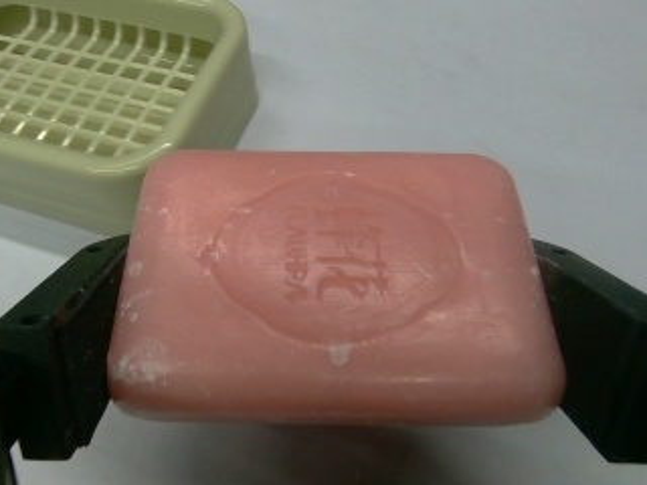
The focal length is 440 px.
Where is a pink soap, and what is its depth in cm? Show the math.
Pixel: (332, 296)
Opposite edges: (123, 285), (543, 290)
Span in pixels = sqrt((543 - 123)**2 + (290 - 285)**2) = 420 px
Physical span ~ 7.2 cm
Depth = focal length * physical span / span in pixels = 440 * 7.2 / 420 = 7.5 cm
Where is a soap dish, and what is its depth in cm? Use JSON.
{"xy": [29, 98], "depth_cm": 15.6}
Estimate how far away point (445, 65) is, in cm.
18.1
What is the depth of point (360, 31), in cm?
19.3
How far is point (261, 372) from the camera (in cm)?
6.6
